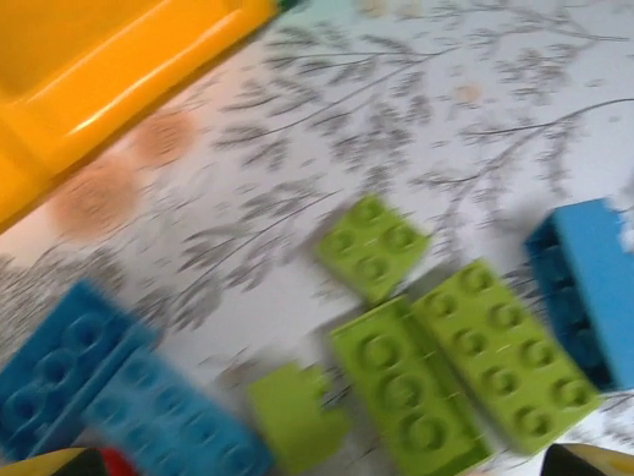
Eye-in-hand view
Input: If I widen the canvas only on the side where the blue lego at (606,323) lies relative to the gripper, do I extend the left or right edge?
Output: right
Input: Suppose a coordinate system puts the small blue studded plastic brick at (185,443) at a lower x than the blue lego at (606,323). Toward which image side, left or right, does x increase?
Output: right
